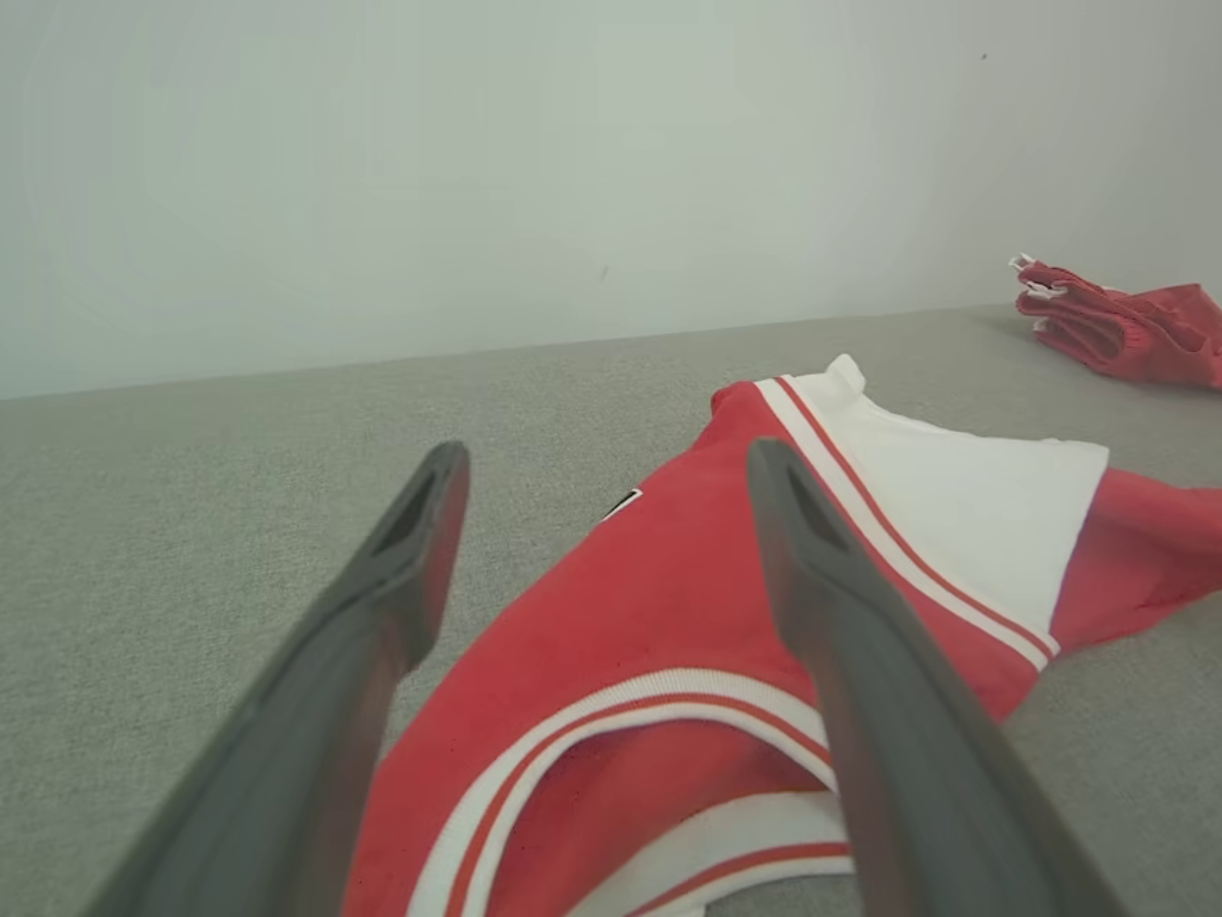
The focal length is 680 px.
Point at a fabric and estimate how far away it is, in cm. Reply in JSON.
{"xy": [1149, 337], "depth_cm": 43.5}
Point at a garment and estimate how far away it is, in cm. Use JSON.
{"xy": [607, 778], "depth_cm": 17.0}
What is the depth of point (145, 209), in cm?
48.3
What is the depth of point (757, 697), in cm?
18.3
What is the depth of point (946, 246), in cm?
74.4
